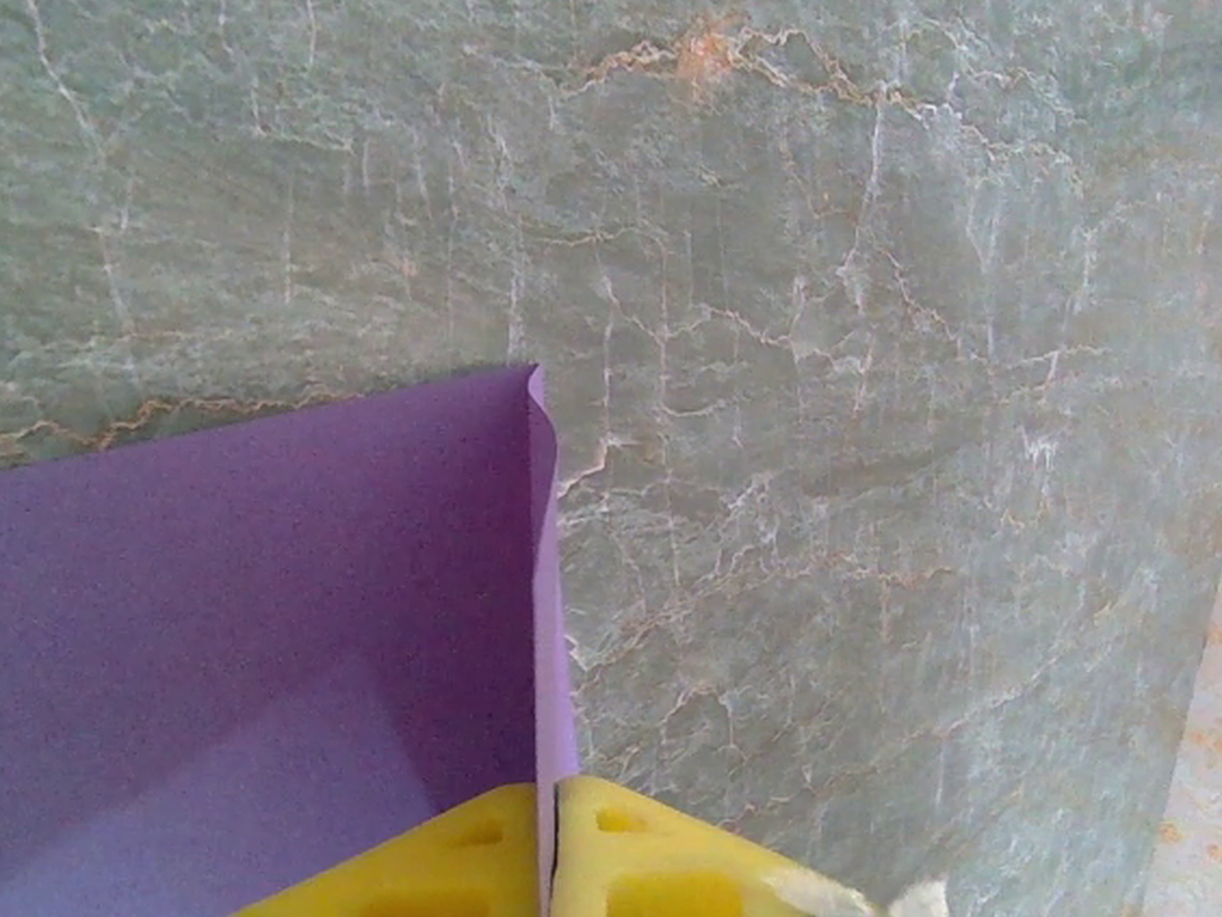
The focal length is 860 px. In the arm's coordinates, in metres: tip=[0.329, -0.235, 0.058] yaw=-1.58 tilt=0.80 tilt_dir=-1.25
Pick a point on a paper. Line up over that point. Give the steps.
Paper: pixel (204, 638)
Spot straight below the gripper: (375, 708)
Error right in the picture ≈ -0.022 m
Error up in the picture ≈ 0.016 m
Picture right, in the arm's axes = (cos(yaw), sin(yaw)) = (cos(-1.58), sin(-1.58)) = (-0.009, -1.000)
Picture up, in the arm's axes = (-sin(yaw), cos(yaw)) = (1.000, -0.009)
Move = error right × picture right + error up × picture up = -0.022 × (-0.009, -1.000) + 0.016 × (1.000, -0.009) = (0.016, 0.022) m
New position = tip + move = (0.329, -0.235) + (0.016, 0.022) = (0.345, -0.213) m
Distance to move = √(0.016² + 0.022²) = 0.027 m
Lined up already (within 0.02 m)? 0.027 ≥ 0.02, so no
